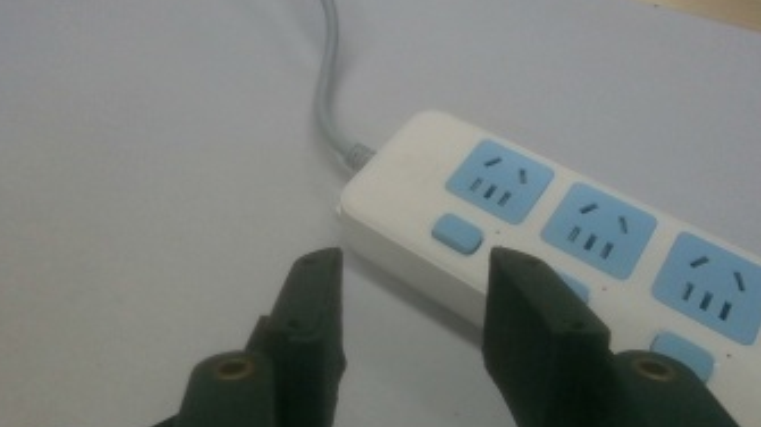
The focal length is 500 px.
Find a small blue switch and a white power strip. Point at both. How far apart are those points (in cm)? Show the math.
Small blue switch: pixel (457, 235), depth ≈ 18.2 cm
White power strip: pixel (455, 194), depth ≈ 19.5 cm
Offset in the image plane ≈ 1.7 cm
Depth offset = 19.5 − 18.2 = 1.3 cm
Total distance = √(offset in the image plane² + depth offset²) = √(1.7² + 1.3²) = 2.1 cm
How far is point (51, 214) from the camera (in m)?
0.235
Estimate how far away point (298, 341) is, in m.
0.072
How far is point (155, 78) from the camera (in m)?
0.285
